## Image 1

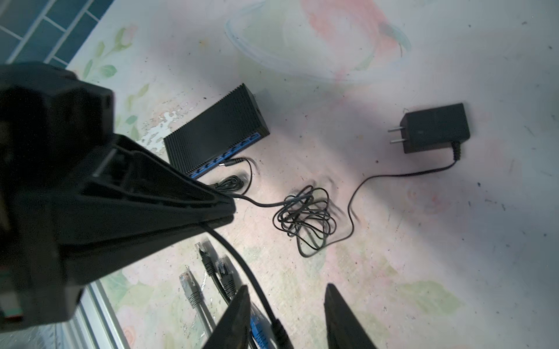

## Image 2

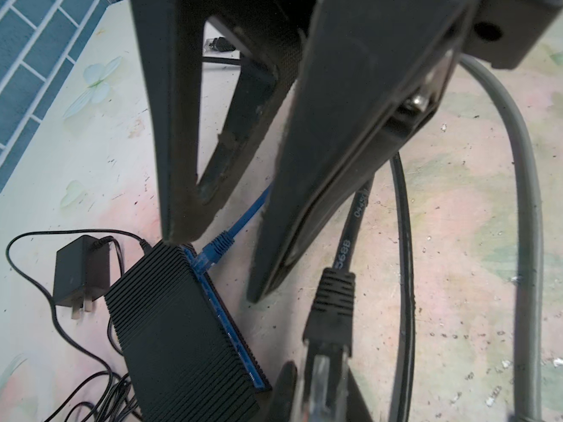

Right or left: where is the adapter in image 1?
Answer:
right
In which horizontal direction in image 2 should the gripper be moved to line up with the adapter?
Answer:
left
